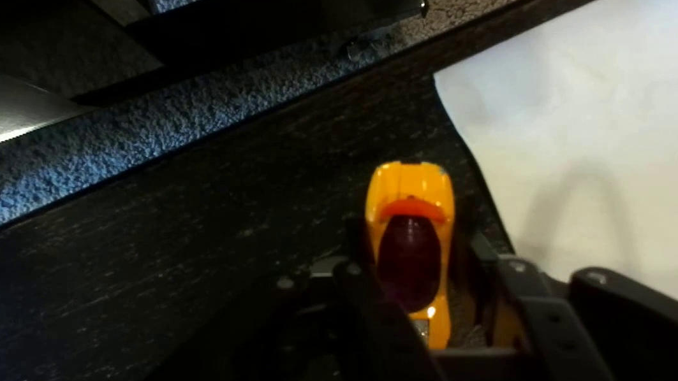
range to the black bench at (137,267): 174 mm.
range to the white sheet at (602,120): 177 mm.
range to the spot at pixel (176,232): 175 mm.
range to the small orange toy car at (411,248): 154 mm.
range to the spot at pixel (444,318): 157 mm.
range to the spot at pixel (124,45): 372 mm.
